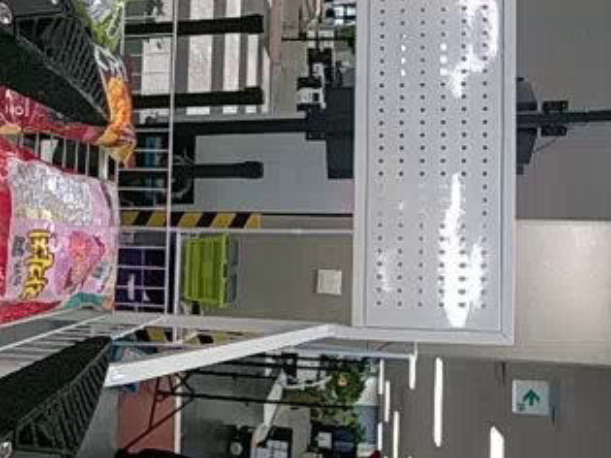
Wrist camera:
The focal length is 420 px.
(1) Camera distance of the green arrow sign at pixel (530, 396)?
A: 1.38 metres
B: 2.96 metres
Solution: B
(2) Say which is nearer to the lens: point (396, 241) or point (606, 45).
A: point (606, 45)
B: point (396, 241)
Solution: B
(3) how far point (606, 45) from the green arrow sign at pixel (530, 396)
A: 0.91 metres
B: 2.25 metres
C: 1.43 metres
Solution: B
